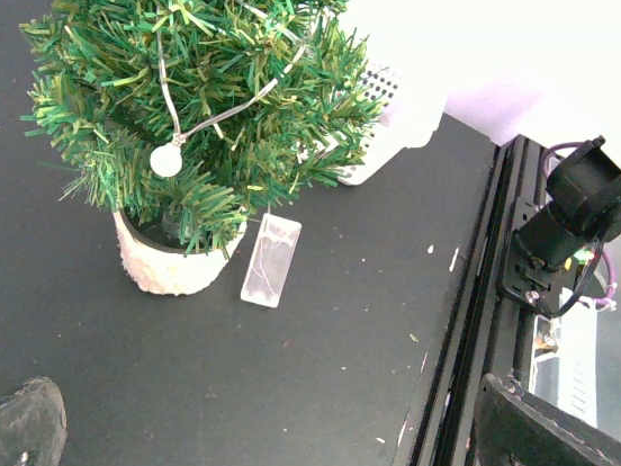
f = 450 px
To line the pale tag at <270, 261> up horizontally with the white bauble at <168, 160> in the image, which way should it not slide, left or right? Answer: right
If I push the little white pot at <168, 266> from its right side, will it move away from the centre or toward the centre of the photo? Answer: away from the centre
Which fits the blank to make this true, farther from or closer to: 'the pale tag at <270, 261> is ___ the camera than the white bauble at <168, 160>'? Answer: farther from
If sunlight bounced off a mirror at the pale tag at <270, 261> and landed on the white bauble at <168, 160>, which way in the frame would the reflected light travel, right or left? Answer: left
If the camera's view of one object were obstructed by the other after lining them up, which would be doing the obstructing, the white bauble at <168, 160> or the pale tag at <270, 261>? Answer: the white bauble
